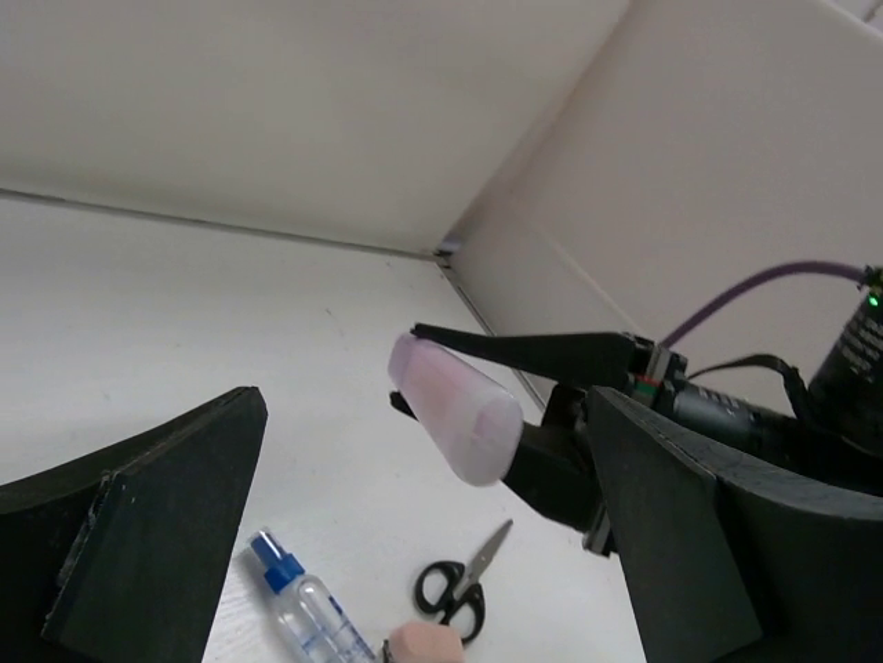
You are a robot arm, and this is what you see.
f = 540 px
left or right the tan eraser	Left
